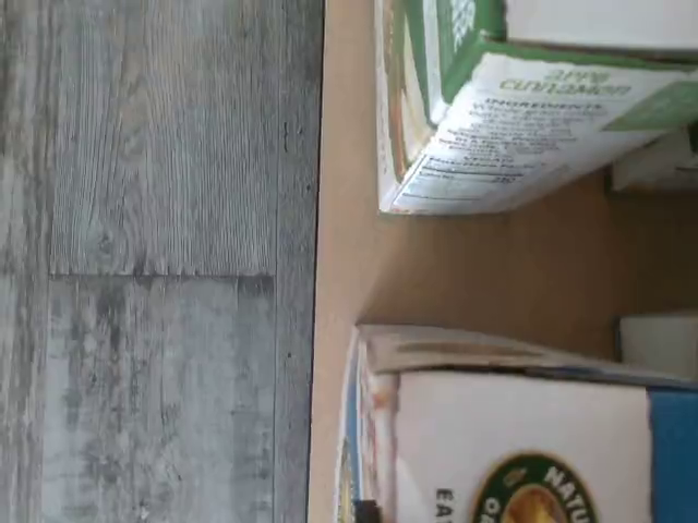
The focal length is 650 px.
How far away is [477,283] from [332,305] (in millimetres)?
70

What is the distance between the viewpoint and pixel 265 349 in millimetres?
388

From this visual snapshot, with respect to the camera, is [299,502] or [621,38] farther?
[299,502]

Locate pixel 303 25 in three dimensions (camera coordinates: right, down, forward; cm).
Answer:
(-3.3, -15.1, 40.2)

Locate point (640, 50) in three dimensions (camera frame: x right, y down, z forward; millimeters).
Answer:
(49, -39, 116)

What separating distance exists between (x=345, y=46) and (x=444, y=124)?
17.9cm

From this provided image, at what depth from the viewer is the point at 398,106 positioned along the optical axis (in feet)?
0.70

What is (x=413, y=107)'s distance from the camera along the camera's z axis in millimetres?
185

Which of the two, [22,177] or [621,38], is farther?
[22,177]

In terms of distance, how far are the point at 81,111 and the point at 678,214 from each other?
13.20 inches

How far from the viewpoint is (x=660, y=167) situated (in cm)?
26.7

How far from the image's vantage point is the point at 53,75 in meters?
0.40

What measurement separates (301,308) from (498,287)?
0.13 m

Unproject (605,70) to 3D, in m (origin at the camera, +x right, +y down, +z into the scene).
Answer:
(0.045, -0.037, 0.120)

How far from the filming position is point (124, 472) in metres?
0.38

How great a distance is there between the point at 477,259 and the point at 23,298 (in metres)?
0.26

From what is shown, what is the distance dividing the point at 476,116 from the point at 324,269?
0.17m

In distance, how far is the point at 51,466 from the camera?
38.0 cm

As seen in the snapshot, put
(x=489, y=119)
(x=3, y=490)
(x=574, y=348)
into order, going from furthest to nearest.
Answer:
(x=3, y=490), (x=574, y=348), (x=489, y=119)

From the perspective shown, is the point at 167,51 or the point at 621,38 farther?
the point at 167,51

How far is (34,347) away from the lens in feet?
1.26

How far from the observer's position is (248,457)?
383mm

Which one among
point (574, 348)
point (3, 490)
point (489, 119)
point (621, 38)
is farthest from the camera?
point (3, 490)
